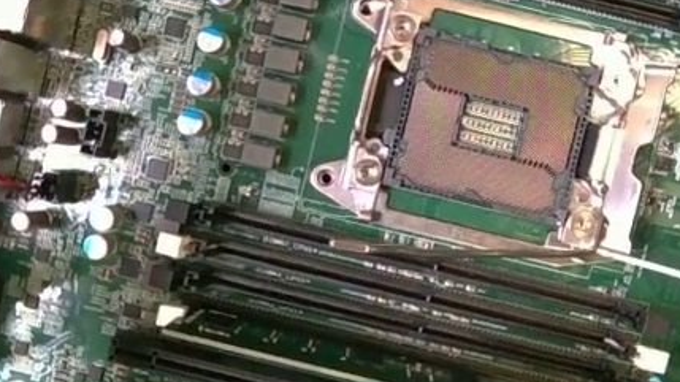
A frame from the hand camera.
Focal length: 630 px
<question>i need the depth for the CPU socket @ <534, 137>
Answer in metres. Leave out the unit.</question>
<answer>0.199</answer>
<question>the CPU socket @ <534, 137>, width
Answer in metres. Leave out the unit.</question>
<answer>0.086</answer>
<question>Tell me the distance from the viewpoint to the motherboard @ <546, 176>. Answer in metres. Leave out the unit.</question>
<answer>0.199</answer>
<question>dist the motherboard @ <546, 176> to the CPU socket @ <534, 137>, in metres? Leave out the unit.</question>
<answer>0.013</answer>
